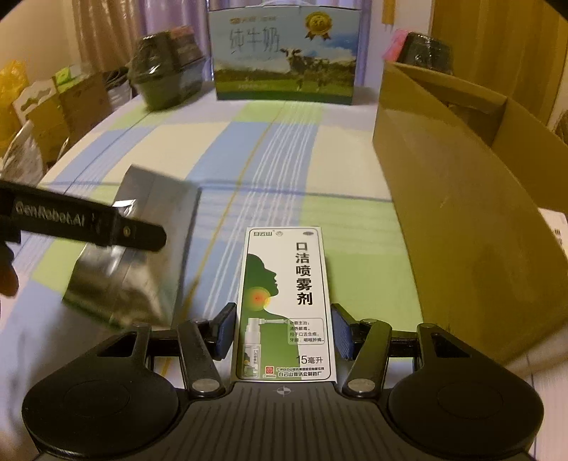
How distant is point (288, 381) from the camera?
0.101 metres

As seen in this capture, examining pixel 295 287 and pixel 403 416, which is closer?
pixel 403 416

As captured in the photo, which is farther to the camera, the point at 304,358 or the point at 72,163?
the point at 72,163

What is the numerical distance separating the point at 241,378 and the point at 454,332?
12.3cm

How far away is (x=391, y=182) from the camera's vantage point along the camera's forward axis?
27.0 centimetres

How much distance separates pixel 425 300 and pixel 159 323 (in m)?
0.199

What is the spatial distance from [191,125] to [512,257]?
461mm

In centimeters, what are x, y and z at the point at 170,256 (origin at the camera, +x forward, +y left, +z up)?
(20.9, 9.3, -0.9)

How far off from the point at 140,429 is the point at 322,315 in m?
0.097

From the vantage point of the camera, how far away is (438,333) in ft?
0.252

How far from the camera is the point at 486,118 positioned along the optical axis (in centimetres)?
27.3

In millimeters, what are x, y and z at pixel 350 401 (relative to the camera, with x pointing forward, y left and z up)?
(52, -16, -36)

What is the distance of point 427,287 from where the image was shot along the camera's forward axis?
0.576 feet

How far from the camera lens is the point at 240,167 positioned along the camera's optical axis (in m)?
0.313

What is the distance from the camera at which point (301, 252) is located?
15.1cm

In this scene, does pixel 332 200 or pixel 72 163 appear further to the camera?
pixel 72 163

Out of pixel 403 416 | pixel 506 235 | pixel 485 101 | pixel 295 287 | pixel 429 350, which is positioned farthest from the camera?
pixel 485 101

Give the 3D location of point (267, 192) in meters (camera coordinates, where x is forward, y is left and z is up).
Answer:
(0.282, 0.016, 0.058)

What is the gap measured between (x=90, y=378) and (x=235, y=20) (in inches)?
20.73

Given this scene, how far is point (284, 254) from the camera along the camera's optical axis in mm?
150

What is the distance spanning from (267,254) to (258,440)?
11.4 cm

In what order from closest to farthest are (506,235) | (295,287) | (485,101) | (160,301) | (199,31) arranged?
(506,235) → (295,287) → (160,301) → (485,101) → (199,31)

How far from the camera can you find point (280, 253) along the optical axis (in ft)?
0.494
